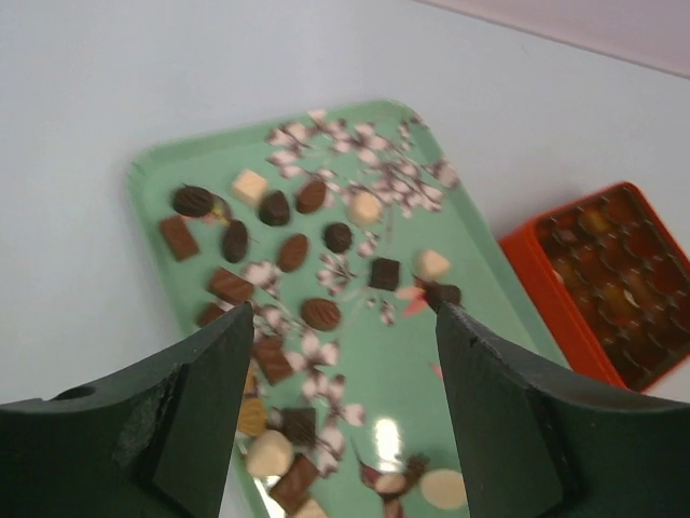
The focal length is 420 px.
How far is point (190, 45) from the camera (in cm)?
42.6
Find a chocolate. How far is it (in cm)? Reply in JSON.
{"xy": [180, 242], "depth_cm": 33.5}
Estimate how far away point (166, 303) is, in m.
0.326
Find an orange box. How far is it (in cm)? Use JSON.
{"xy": [599, 264], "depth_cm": 42.7}
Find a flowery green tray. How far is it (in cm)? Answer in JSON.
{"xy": [368, 377], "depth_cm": 35.1}
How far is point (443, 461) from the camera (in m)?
0.345
